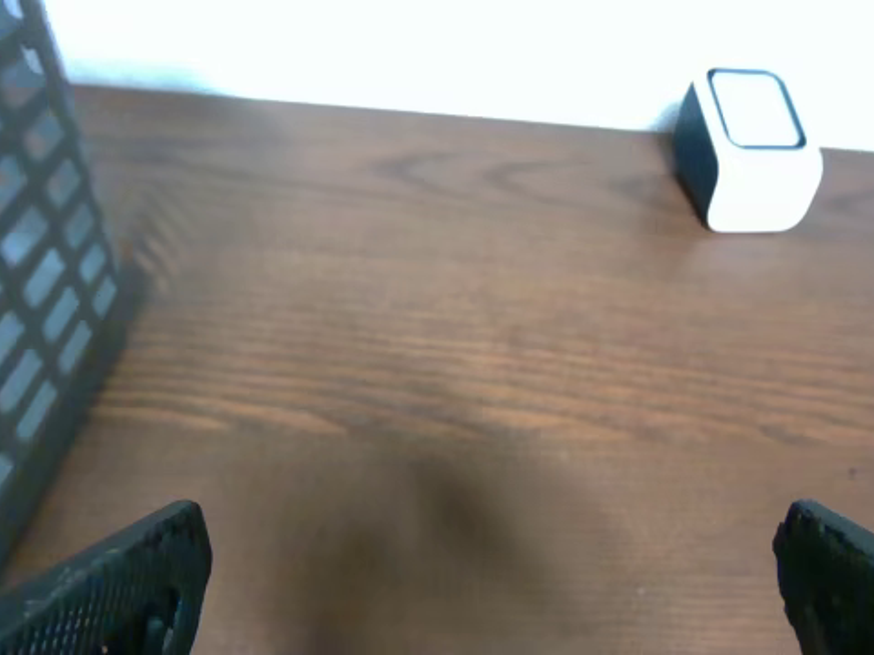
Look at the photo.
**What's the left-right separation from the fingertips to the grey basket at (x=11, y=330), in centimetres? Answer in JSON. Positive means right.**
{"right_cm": -18.6}

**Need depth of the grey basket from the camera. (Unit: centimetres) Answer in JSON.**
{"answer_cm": 23.0}

